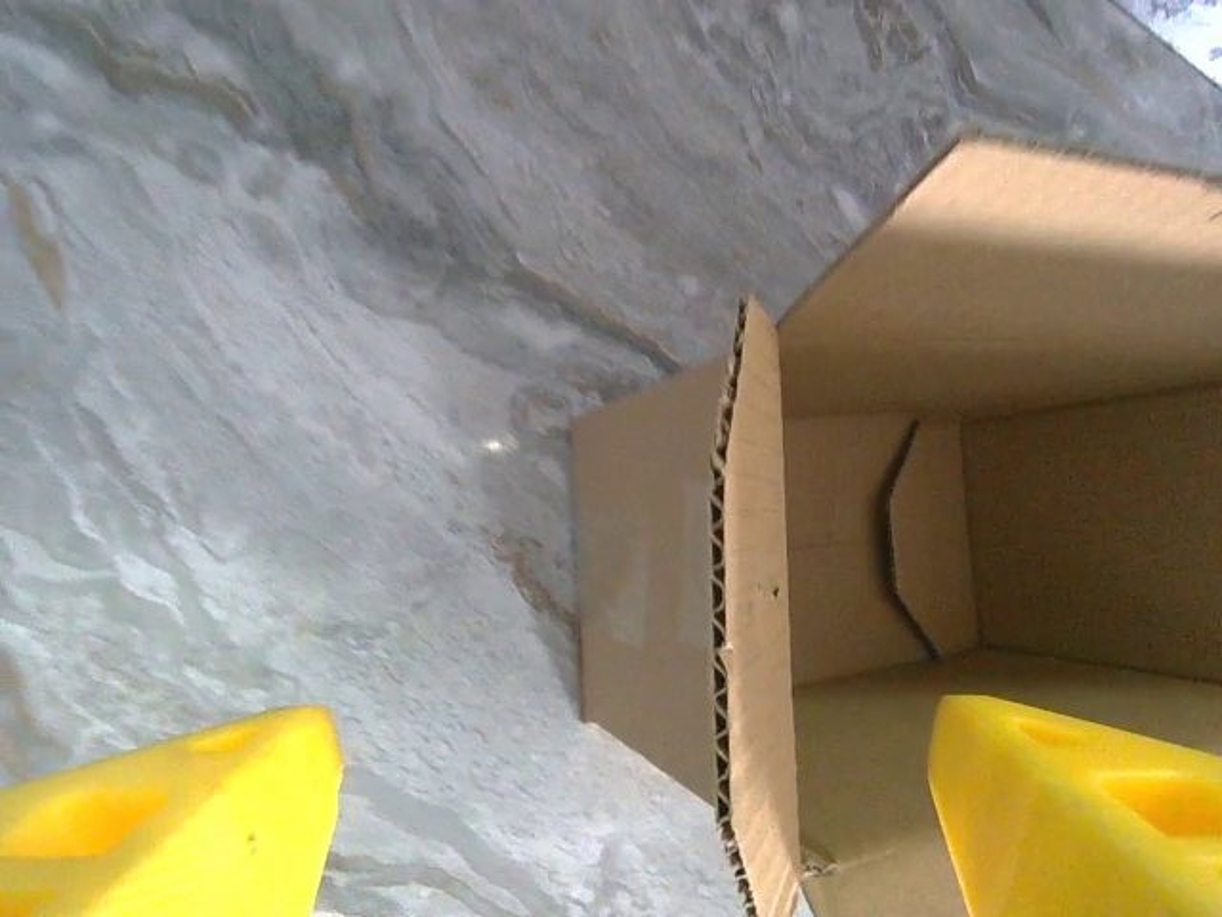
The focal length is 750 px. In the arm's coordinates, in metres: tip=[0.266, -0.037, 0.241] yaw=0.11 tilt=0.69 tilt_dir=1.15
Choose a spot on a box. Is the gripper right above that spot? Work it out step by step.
Box: pixel (1070, 497)
Where the gripper would land: (415, 618)
Gap right in the picture ~ 0.292 m
Gap up in the picture ~ 0.051 m
Picture right, in the arm's axes = (cos(yaw), sin(yaw)) = (cos(0.11), sin(0.11)) = (0.994, 0.110)
Picture up, in the arm's axes = (-sin(yaw), cos(yaw)) = (-0.110, 0.994)
Move = gap right * picture right + gap up * picture up = 0.292 * (0.994, 0.110) + 0.051 * (-0.110, 0.994) = (0.285, 0.083) m
New position = tip + move = (0.266, -0.037) + (0.285, 0.083) = (0.551, 0.046) m
Distance to move = sqrt(0.285**2 + 0.083**2) = 0.297 m
Lined up (within 0.02 m)? 0.297 >= 0.02, so no
